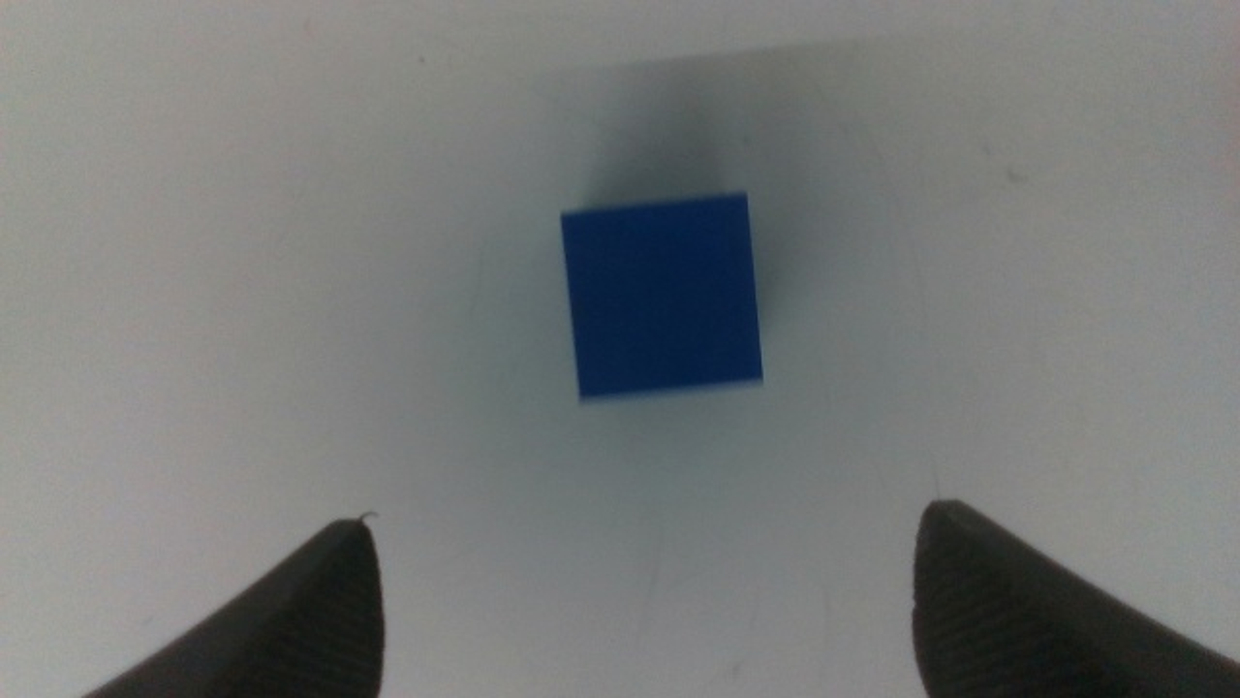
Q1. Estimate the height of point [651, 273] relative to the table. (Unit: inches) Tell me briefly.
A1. It's 1.8 in up.

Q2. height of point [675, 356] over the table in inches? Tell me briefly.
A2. It's 1.8 in up.

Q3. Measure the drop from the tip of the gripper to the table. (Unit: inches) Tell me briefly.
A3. I'd estimate 6.5 in.

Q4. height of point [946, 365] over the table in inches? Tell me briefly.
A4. It's 0.0 in up.

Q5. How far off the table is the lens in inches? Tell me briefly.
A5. The camera is at 11.0 in.

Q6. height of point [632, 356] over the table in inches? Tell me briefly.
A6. It's 1.8 in up.

